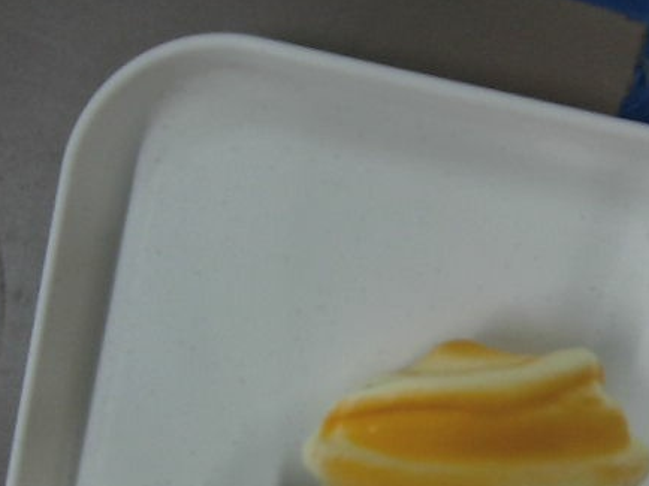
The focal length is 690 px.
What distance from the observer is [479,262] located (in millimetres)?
141

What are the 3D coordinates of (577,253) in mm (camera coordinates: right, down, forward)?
(52, 2, 138)

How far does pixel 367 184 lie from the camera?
0.471ft

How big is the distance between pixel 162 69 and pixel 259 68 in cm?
2.0

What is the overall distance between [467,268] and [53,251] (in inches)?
3.41

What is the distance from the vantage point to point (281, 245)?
5.81 inches

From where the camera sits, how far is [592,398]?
12.3 centimetres

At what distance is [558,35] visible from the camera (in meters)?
0.137

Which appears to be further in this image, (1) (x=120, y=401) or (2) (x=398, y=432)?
(1) (x=120, y=401)

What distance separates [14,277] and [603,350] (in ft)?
0.424

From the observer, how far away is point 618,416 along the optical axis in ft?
0.401

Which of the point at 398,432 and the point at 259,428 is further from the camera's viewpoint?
the point at 259,428

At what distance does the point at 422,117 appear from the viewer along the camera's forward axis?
0.461 feet

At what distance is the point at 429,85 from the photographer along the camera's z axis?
0.453ft

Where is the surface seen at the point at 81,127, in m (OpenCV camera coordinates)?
(-0.049, -0.023, 0.144)

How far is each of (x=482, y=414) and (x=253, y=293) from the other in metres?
0.055

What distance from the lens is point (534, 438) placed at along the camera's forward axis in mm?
120

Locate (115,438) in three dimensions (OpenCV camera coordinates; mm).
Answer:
(-47, 44, 157)

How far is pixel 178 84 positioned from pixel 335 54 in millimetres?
33
